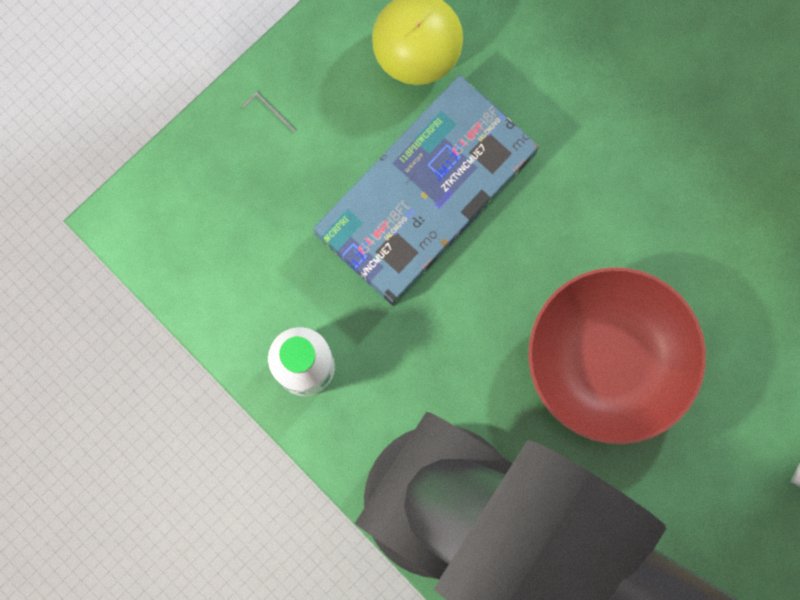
Report the point-to-point distance between the hex key at (269, 106) and the point at (402, 431). Tell me briefly. ~0.32 metres
Can you estimate how far the point at (768, 542) is from the bottle at (301, 361)? Tell me briefly. roughly 0.45 metres
From the camera, how far is the box at (426, 190)? Answer in a sentence. It's about 1.38 metres away.
What distance is the bowl at (617, 355) from the camera at? Tell me briefly. Roughly 1.39 metres.
Which one's nearer, the point at (232, 30) or the bottle at (301, 361)? Answer in a sentence. The bottle at (301, 361) is in front.
Who's farther from the camera here, the hex key at (269, 106) or the point at (90, 569)? Tell me briefly. The point at (90, 569).
what is distance of the point at (768, 542) to the camera
Tell me briefly. Depth: 1.37 metres.
